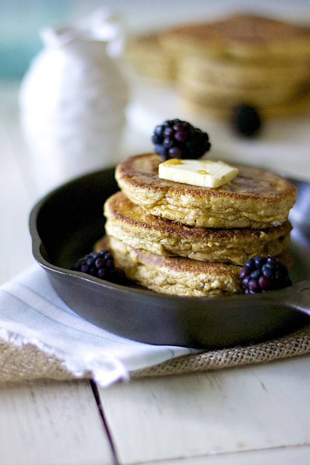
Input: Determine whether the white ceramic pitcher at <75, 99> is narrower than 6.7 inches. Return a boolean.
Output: true
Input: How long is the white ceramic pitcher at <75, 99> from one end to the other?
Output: 5.0 inches
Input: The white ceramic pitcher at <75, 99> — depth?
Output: 20.1 inches
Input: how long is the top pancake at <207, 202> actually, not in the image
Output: 3.2 inches
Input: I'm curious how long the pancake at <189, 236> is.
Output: 3.3 inches
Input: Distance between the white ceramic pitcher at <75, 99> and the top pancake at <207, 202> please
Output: 8.4 inches
